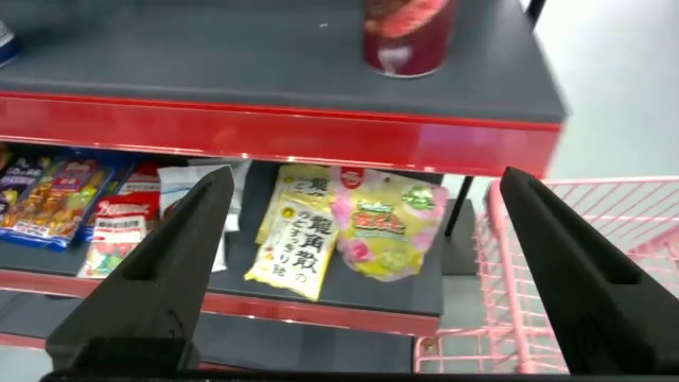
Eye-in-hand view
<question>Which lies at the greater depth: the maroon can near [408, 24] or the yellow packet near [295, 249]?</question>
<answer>the yellow packet</answer>
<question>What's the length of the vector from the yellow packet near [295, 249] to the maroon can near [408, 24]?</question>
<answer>461 millimeters</answer>
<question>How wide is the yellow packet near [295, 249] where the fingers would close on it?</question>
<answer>118 millimeters</answer>
